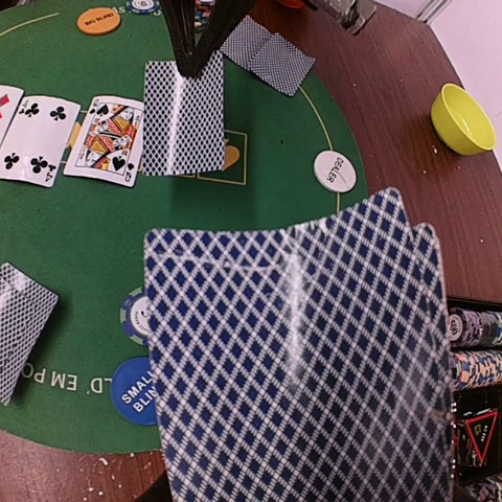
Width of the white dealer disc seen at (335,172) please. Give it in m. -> 0.047 meters
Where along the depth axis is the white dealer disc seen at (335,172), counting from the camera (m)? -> 0.349 meters
